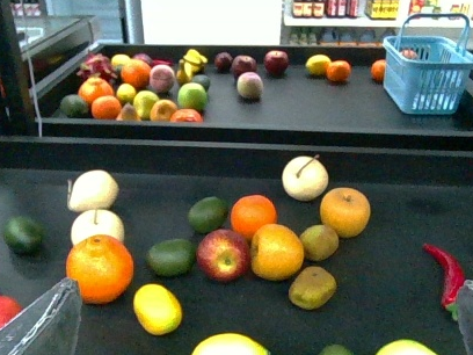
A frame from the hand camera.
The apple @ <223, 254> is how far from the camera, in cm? About 70.2 centimeters from the camera.
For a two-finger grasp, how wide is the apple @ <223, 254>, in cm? 8.2 centimeters wide.
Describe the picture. Assorted fruits and vegetables are spread over dark display surfaces in what looks like a shop, with a light blue basket at the back and shelves of goods behind.
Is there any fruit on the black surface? Yes, there is fruit on the black surface.
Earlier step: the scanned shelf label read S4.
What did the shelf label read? The shelf label read S4.
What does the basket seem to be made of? It seems to be made of plastic.
